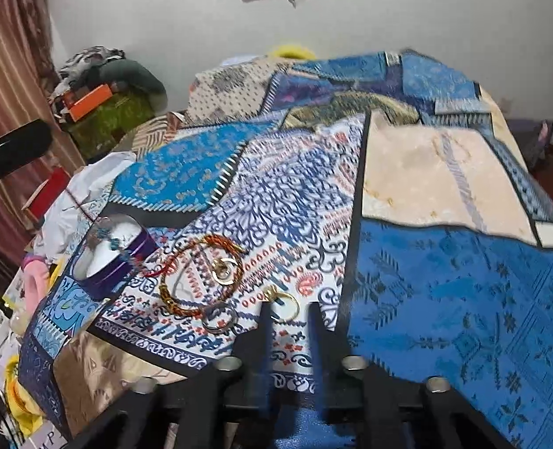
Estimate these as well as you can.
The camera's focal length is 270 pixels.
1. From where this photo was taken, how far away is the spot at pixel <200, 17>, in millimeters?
1184 mm
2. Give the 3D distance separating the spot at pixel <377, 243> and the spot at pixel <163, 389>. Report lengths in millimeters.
152 mm
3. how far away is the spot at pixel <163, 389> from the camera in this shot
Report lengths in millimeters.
65 mm
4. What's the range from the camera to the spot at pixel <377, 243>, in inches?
6.8 in
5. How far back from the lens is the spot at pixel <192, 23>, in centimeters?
121.6 cm
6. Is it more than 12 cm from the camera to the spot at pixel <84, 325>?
yes
